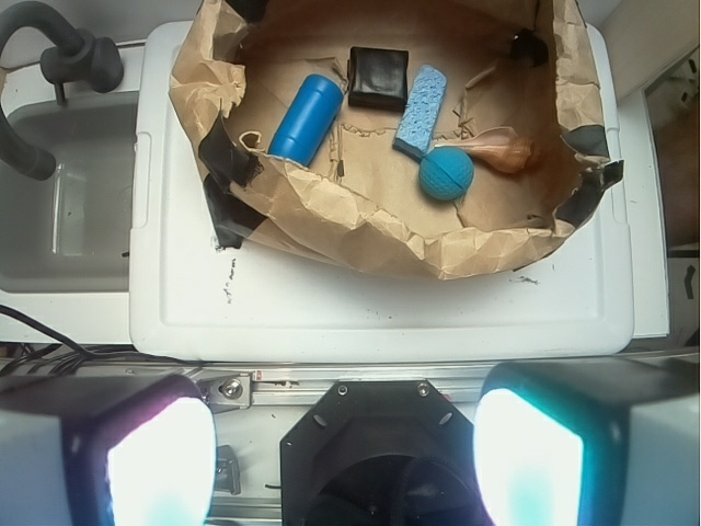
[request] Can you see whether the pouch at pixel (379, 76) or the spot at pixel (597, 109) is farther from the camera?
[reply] The pouch at pixel (379, 76).
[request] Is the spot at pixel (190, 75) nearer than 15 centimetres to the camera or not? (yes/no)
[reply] No.
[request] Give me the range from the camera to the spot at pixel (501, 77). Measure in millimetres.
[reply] 292 millimetres.
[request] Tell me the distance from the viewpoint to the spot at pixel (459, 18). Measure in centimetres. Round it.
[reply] 29 centimetres.
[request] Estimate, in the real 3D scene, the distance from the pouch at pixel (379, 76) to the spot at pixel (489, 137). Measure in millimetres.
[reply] 101 millimetres.
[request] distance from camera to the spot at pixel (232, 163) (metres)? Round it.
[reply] 0.20 metres.
